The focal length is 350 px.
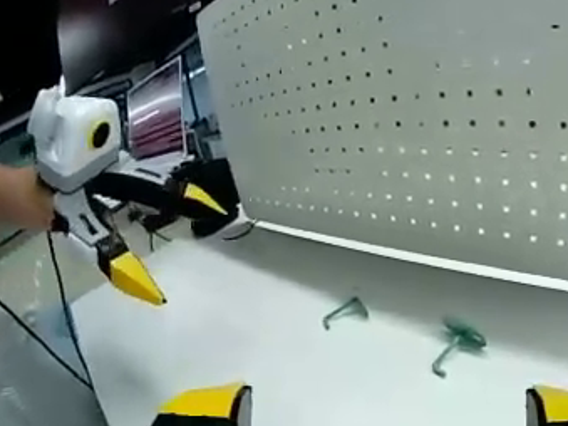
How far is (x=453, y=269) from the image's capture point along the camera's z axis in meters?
0.330

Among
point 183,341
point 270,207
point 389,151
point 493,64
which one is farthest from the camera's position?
point 270,207

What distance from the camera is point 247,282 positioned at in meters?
0.442

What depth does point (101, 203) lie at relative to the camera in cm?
28.6

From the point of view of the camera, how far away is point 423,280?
332 mm

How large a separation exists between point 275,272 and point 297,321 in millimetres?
112

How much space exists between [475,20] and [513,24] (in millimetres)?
32

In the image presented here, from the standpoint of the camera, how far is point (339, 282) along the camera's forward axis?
0.379 m

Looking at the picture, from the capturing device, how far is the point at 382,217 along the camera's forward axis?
1.246 ft

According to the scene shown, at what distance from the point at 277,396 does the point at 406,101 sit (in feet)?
0.908

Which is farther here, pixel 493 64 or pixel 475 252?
pixel 475 252

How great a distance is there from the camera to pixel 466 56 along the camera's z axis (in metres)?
0.235

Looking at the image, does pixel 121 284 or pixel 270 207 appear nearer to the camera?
pixel 121 284

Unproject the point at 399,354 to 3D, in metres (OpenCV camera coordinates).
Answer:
(0.087, 0.113, 0.254)

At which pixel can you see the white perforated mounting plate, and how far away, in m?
(530, 81), 0.203 m

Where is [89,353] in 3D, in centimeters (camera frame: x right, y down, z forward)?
(-26.7, 17.1, 38.9)

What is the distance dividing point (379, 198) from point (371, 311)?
12.4cm

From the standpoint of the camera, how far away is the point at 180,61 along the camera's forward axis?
77.4 cm
